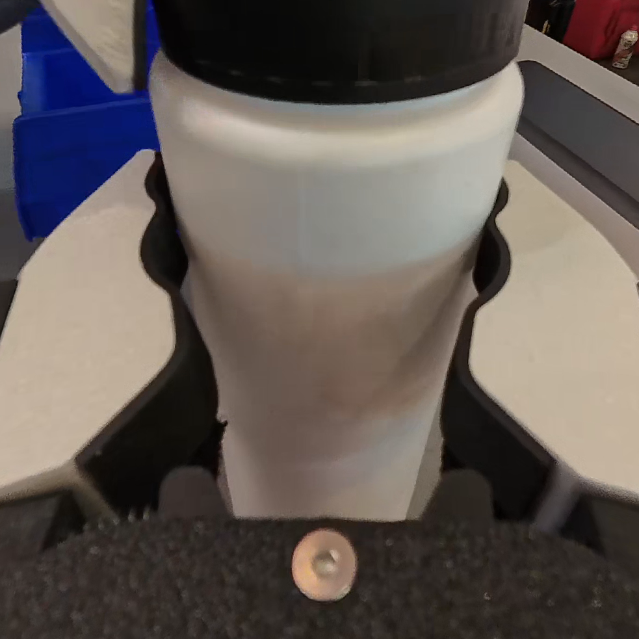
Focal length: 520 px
Depth reading at the surface at (52, 459)?
About 67 millimeters.
I'd like the distance from the camera to the surface at (587, 300).
About 84 millimeters.
i need the depth for the surface at (91, 159)
About 251 millimeters.
